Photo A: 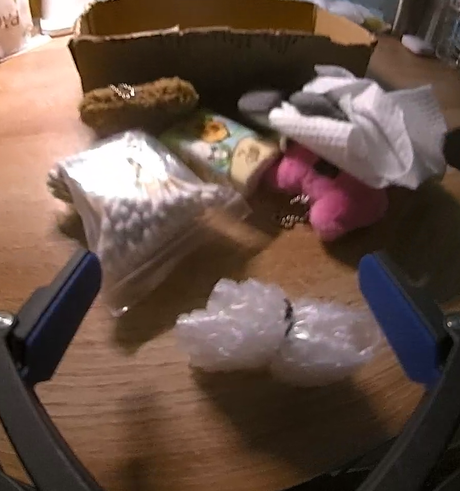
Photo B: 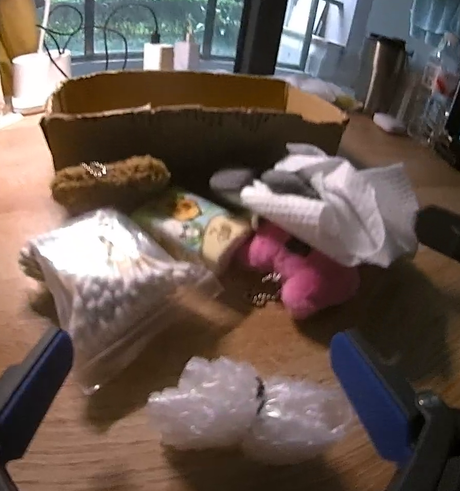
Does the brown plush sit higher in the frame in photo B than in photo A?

no

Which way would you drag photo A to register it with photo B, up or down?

down

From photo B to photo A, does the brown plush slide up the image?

yes

